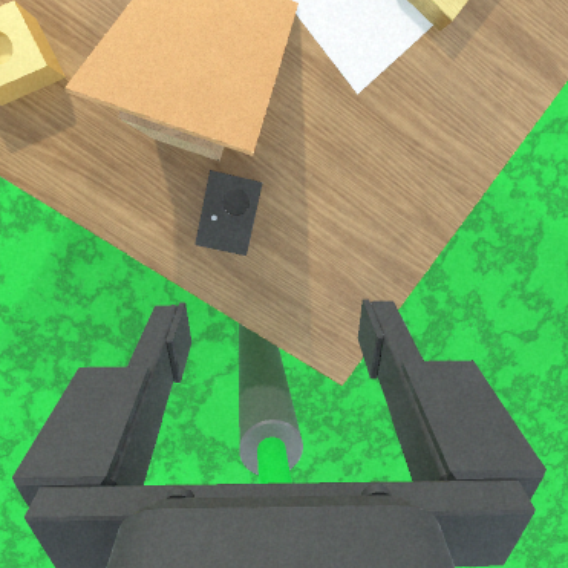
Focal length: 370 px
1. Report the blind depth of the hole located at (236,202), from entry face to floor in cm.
0.7
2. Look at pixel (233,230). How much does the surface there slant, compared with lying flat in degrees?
0
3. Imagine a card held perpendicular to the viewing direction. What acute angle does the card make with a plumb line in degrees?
74
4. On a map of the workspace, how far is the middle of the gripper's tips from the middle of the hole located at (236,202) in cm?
3.3
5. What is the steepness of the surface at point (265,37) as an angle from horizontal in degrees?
39
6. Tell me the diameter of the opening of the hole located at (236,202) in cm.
3.2
